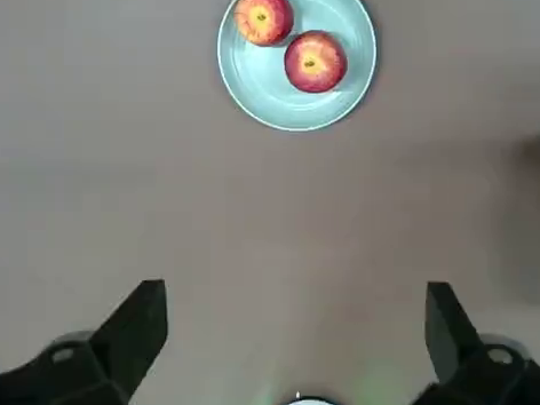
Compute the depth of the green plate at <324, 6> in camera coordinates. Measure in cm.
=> Estimated at 55.2 centimeters.
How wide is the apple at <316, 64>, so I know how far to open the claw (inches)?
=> It's about 2.8 inches across.
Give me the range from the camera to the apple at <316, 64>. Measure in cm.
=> Somewhere near 51.5 centimeters.
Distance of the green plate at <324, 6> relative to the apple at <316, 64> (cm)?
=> Around 8.9 centimeters, point to point.
